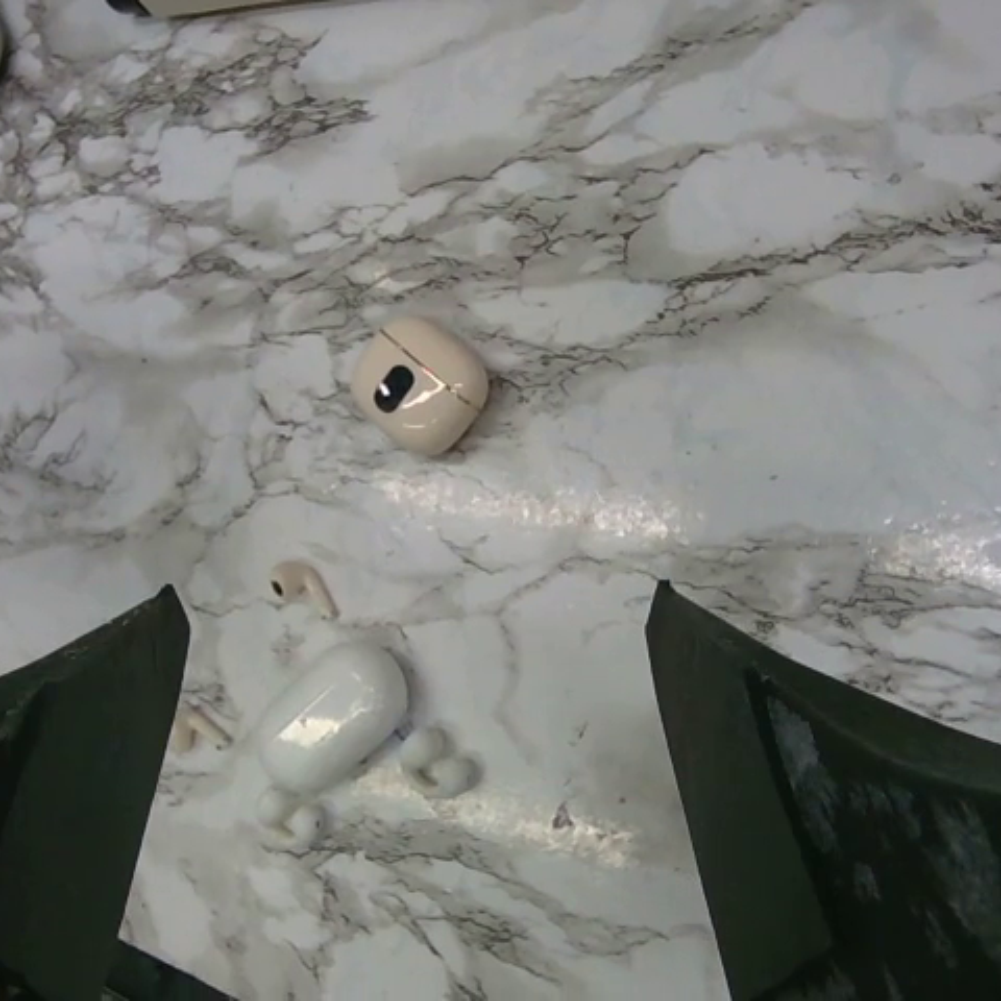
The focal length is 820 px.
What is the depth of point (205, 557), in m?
0.365
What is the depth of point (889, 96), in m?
0.275
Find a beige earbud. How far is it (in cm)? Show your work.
Pixel: (297, 582)
Edge pixels: (271, 573), (331, 596)
Size in pixels = √((331 - 271)² + (596 - 573)²) = 64 px
True size ≈ 2.6 cm
Depth = focal length × true size / size in pixels = 820 × 2.6 / 64 = 33.3 cm
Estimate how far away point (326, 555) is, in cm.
33.9
